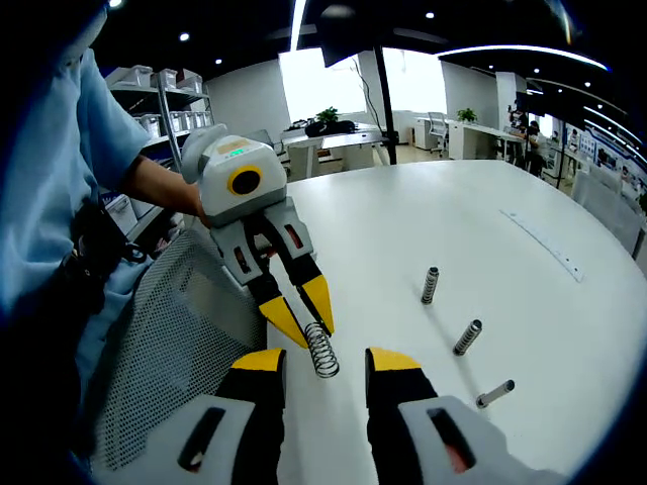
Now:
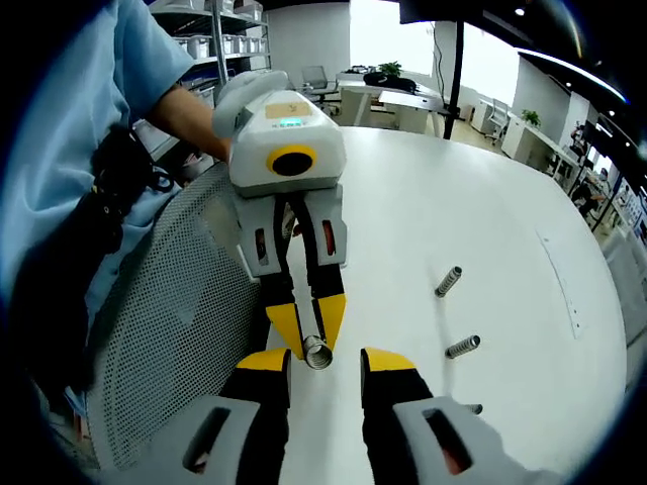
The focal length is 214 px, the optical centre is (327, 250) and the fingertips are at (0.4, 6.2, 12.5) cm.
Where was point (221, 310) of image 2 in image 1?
[215, 377]
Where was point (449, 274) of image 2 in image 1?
[427, 277]
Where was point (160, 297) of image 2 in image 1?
[150, 364]
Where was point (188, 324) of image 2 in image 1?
[184, 390]
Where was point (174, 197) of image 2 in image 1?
[150, 266]
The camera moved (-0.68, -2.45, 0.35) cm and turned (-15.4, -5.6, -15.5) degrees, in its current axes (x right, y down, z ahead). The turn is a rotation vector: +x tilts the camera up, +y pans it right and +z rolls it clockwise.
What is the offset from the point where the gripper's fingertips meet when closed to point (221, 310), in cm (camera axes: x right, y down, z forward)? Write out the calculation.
In image 1: (215, 377)
Lens distortion: too large to triangulate
Estimated depth ≈ 22.8 cm
Right of the camera ≈ -12.7 cm
Down from the camera ≈ 7.2 cm
From the fingertips = (right, down, depth) − fingertips = (-12.7, 7.2, 22.8) − (0.4, 6.2, 12.5) = (-13.1, 1.0, 10.3) cm
Is that point where the fingertips would close? no
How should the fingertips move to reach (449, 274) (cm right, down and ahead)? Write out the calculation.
In image 1: (427, 277)
Lens distortion: too large to triangulate
Estimated depth ≈ 22.7 cm
Right of the camera ≈ 14.7 cm
Down from the camera ≈ 2.9 cm
From the fingertips = (right, down, depth) − fingertips = (14.7, 2.9, 22.7) − (0.4, 6.2, 12.5) = (14.3, -3.3, 10.2) cm
Is that point where the fingertips would close? no
